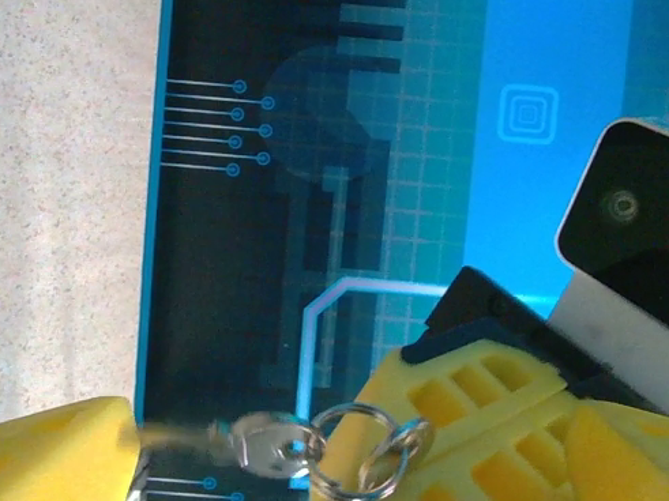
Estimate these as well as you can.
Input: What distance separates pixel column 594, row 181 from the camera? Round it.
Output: 0.13 m or so.
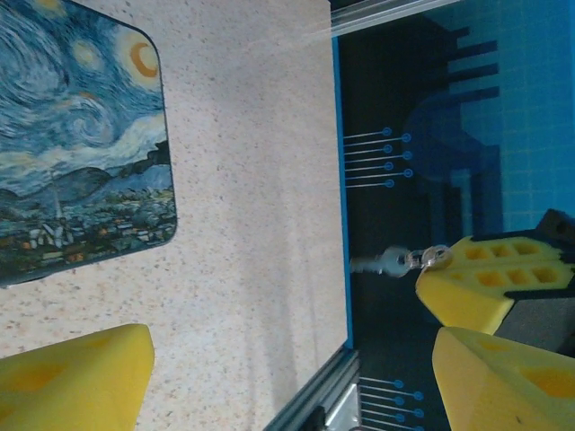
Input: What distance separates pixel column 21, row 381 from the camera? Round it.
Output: 0.07 m or so.
